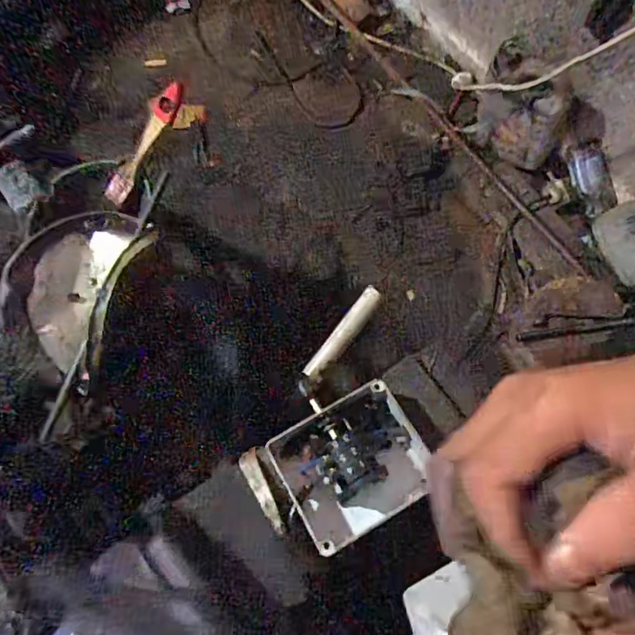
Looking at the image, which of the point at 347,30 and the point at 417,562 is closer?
the point at 417,562

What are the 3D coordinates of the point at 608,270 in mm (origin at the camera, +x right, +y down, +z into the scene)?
(573, -92, 1009)

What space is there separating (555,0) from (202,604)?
1.121 meters

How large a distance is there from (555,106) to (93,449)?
1063 millimetres

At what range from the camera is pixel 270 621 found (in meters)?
0.379

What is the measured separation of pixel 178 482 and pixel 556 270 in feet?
3.377

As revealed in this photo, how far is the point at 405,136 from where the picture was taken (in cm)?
129.0

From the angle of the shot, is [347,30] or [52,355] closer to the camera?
[52,355]

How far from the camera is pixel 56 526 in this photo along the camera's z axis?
39.3 centimetres

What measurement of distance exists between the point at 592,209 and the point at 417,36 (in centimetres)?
60.6

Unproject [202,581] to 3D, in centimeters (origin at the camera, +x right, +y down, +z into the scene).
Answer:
(-8.8, 20.2, 39.2)

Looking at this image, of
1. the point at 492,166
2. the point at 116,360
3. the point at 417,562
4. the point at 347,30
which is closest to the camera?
the point at 417,562

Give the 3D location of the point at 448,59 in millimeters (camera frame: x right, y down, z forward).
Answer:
(328, -647, 1287)

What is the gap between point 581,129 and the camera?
108.7cm

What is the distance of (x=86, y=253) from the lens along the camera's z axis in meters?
0.450

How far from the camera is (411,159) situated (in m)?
1.250

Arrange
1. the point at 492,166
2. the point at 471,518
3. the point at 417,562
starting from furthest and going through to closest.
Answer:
the point at 492,166 > the point at 417,562 > the point at 471,518

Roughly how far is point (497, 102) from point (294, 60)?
55.2 cm

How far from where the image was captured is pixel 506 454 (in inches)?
7.58

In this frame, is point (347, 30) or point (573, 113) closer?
point (573, 113)

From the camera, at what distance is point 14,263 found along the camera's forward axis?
1.420 feet

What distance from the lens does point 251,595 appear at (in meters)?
0.391

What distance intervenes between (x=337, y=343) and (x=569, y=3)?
0.848 metres
